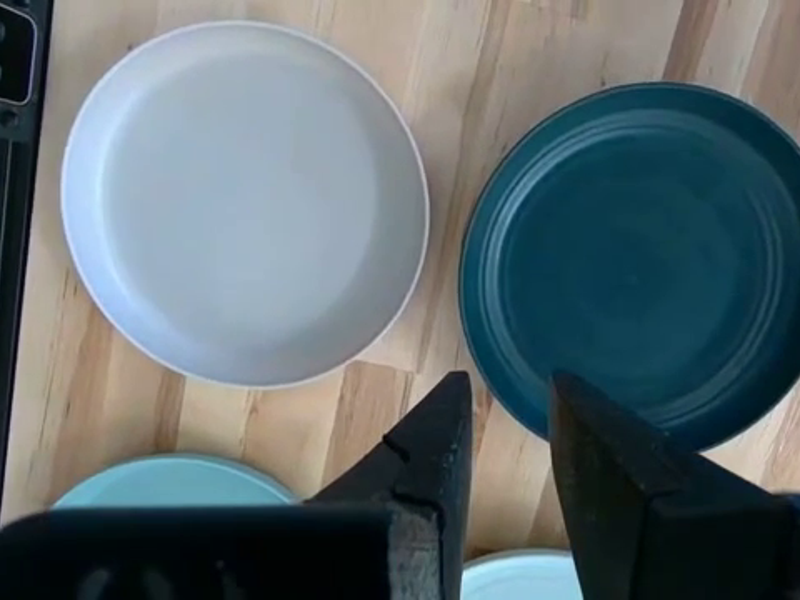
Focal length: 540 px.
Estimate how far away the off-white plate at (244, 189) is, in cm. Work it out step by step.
Physical span: about 18.7 cm
Edge pixels: (62, 204), (427, 204)
Span in the image = 427 - 62 = 365 px
Depth = focal length * physical span / span in the image = 540 * 18.7 / 365 = 27.7 cm
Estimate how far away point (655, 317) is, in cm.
30.7
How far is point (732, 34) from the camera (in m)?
0.29
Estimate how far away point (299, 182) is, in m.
0.29
